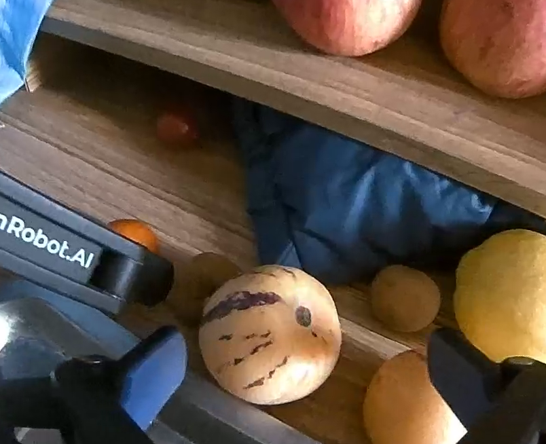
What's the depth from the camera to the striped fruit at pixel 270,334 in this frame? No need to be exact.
about 16 cm

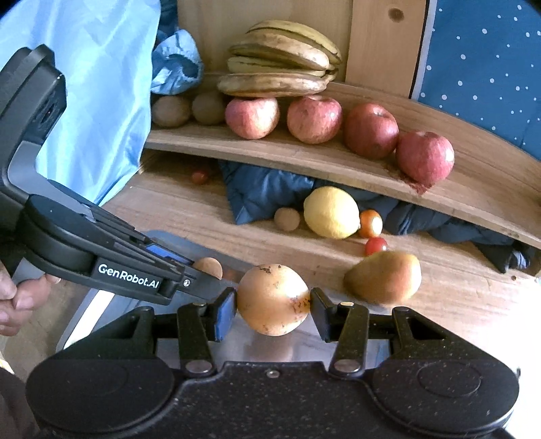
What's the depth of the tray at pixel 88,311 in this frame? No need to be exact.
about 20 cm

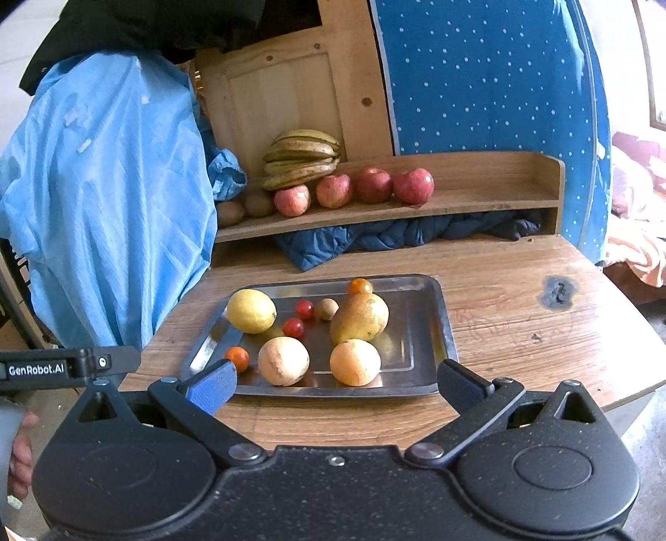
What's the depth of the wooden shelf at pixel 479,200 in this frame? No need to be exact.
about 48 cm

